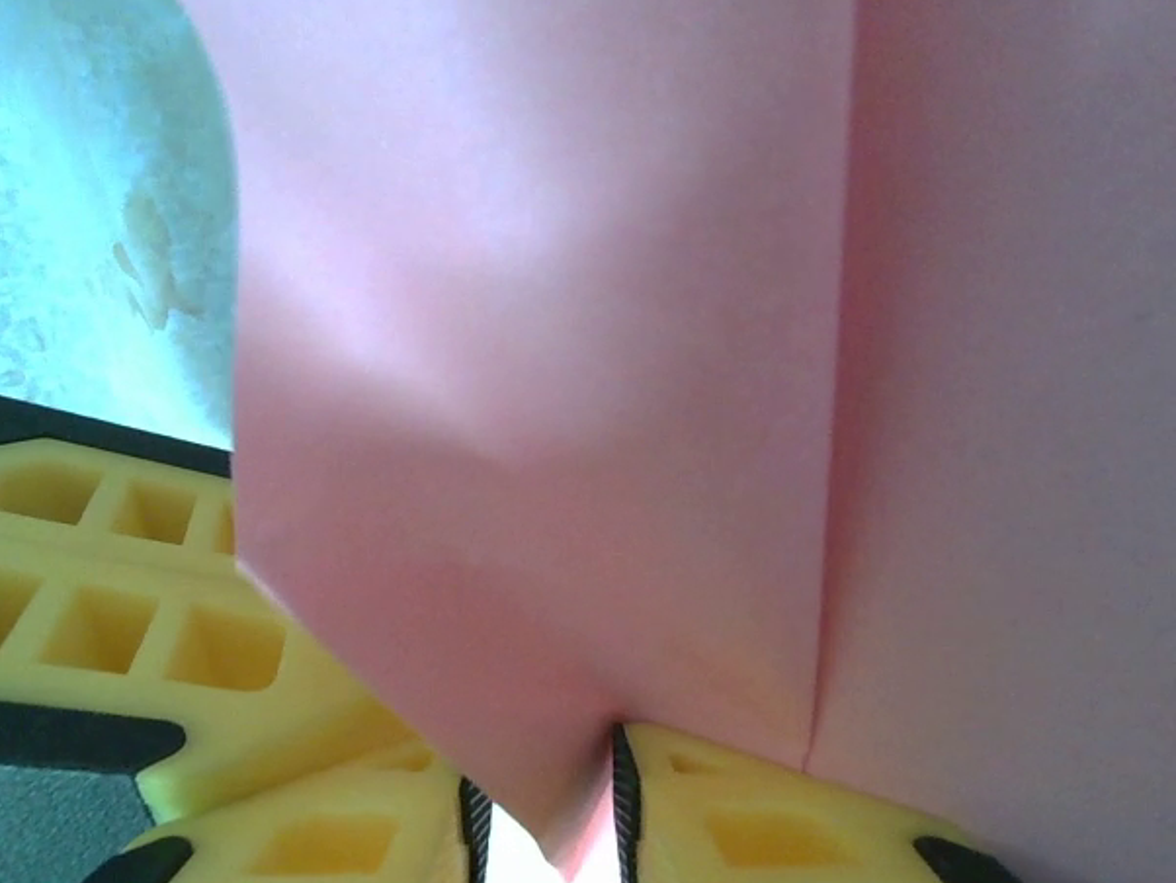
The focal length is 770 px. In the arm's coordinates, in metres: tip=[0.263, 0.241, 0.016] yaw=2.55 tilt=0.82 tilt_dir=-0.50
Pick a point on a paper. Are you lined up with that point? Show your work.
Paper: pixel (547, 249)
Going straight down, the gripper lands at: (556, 757)
Error right in the picture ≈ -0.002 m
Error up in the picture ≈ 0.061 m
Picture right, in the arm's axes = (cos(yaw), sin(yaw)) = (cos(2.55), sin(2.55)) = (-0.830, 0.558)
Picture up, in the arm's axes = (-sin(yaw), cos(yaw)) = (-0.558, -0.830)
Move = error right * picture right + error up * picture up = -0.002 * (-0.830, 0.558) + 0.061 * (-0.558, -0.830) = (-0.032, -0.052) m
Target = tip + move = (0.263, 0.241) + (-0.032, -0.052) = (0.231, 0.189) m
Distance to move = sqrt((-0.032)^2 + (-0.052)^2) = 0.061 m
Lined up (within 0.02 m)? 0.061 >= 0.02, so no
